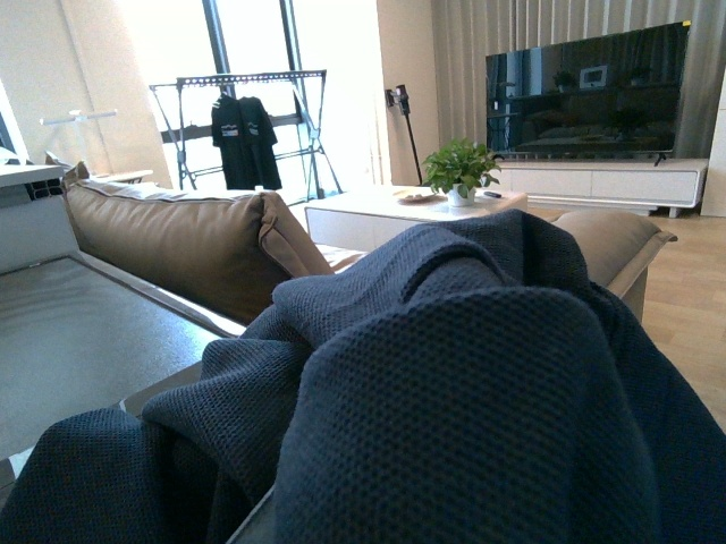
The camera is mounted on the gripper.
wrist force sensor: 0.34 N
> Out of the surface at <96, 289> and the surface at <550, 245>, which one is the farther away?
surface at <96, 289>
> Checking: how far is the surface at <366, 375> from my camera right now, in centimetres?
6.1
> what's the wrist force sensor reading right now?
The wrist force sensor reads 0.34 N.
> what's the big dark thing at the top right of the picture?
It's a flat-screen TV standing on a low white cabinet.
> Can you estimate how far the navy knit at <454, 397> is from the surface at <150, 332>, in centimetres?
36.8
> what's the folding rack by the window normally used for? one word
Drying
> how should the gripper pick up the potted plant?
Grip it gently by the pot and keep it upright, so the leaves don't get crushed.
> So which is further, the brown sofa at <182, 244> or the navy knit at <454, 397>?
brown sofa
